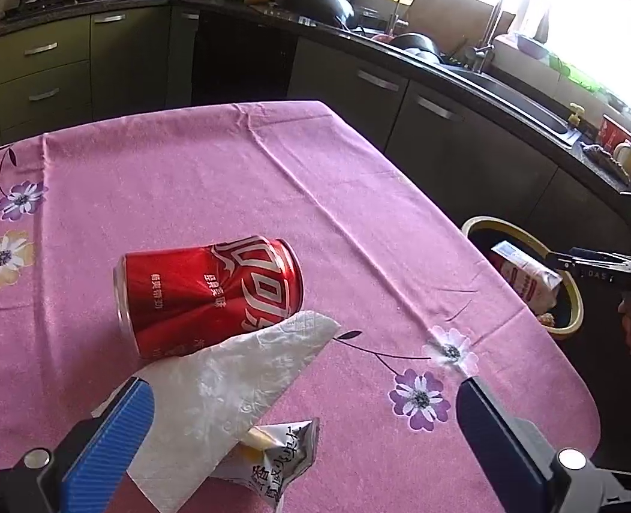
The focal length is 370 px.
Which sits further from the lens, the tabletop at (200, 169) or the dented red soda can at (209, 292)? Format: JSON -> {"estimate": "tabletop"}
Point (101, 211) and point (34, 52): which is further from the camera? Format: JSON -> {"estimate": "point (34, 52)"}
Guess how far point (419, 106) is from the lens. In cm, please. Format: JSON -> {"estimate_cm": 83.0}
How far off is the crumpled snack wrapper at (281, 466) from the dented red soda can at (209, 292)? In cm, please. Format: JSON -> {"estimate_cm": 10.0}
